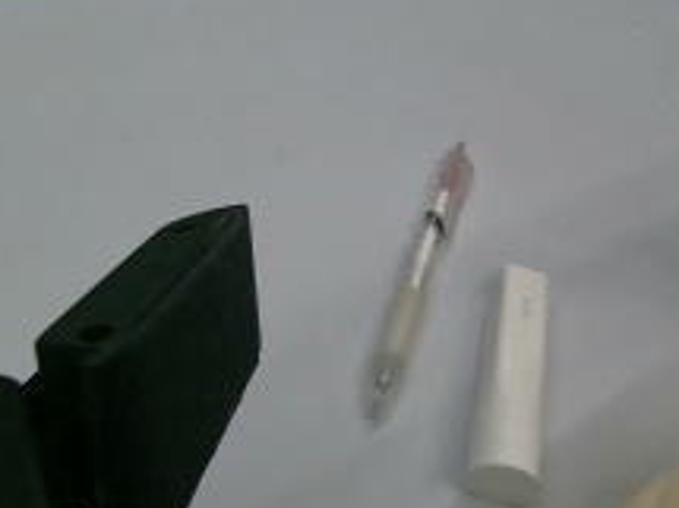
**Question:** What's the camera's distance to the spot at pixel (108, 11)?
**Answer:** Roughly 35.4 centimetres from the viewpoint.

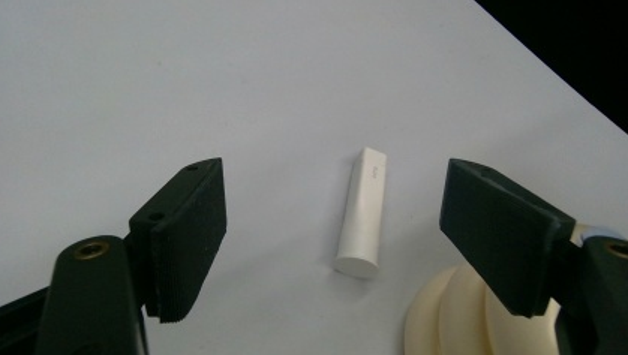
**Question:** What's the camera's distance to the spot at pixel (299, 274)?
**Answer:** Roughly 19.2 centimetres from the viewpoint.

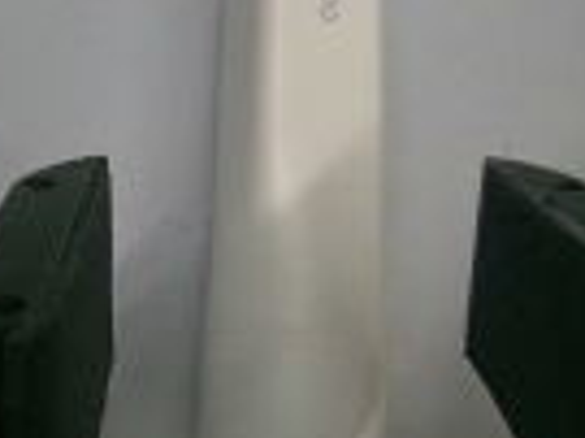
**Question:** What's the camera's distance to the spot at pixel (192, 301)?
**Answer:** Roughly 13.6 centimetres from the viewpoint.

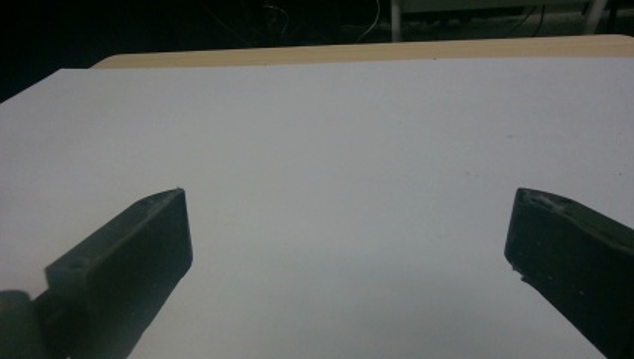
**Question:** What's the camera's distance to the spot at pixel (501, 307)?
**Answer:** Roughly 15.5 centimetres from the viewpoint.

